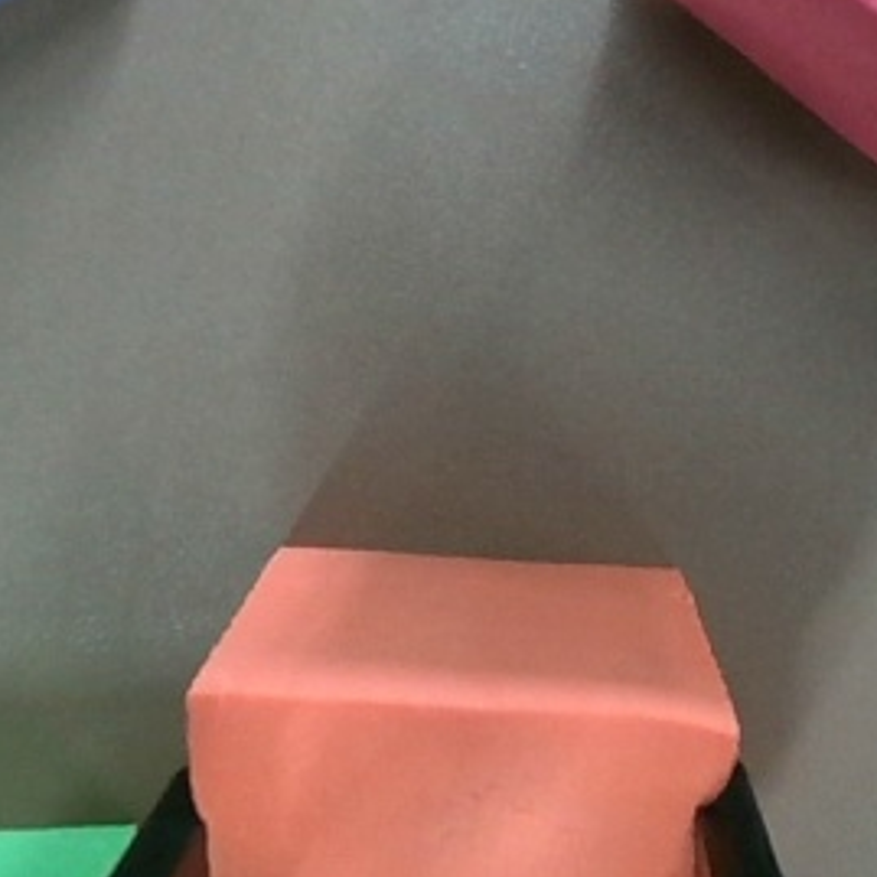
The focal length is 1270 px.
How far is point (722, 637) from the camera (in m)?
0.198
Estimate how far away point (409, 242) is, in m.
0.189
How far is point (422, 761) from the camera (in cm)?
13.8
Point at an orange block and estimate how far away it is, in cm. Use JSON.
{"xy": [458, 761], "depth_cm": 13.8}
